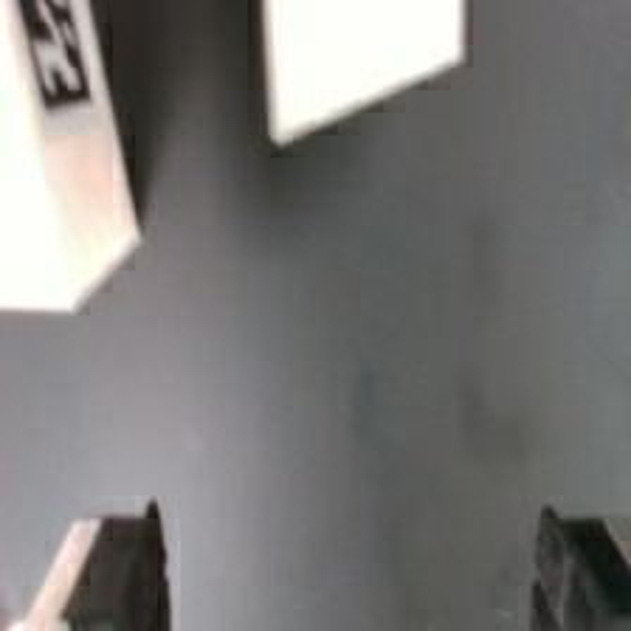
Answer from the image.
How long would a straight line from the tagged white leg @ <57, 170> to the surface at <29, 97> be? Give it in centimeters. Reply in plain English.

distance from the tagged white leg @ <57, 170> to the surface at <29, 97> is roughly 1.0 cm

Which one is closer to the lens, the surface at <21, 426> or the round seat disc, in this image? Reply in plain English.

The camera can't see the round seat disc from here.

